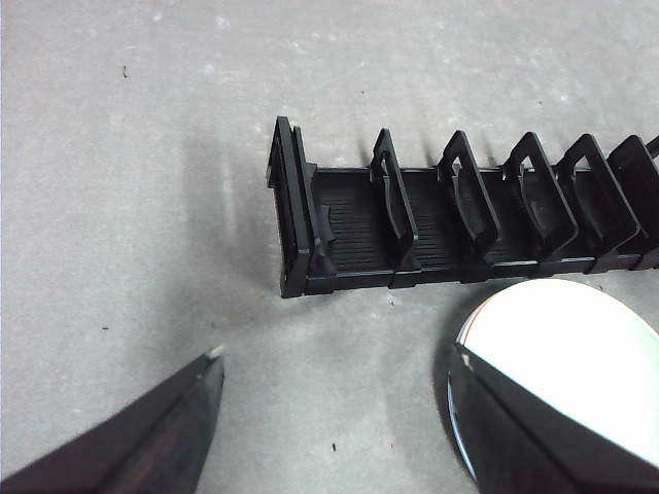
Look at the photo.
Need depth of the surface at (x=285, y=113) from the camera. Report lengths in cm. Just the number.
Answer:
46.6
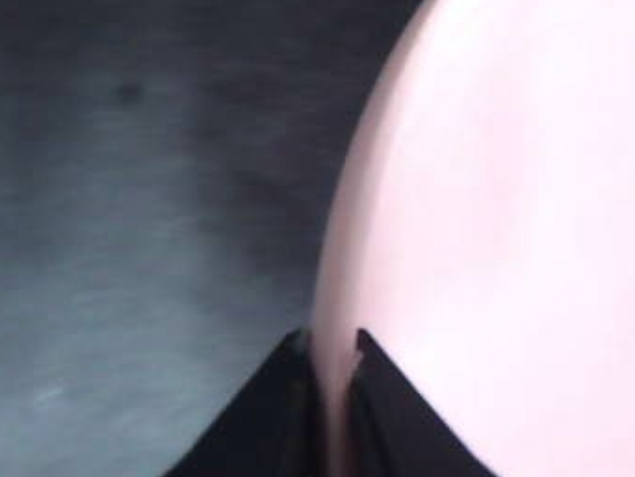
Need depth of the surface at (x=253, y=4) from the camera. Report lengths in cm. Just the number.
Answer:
22.1
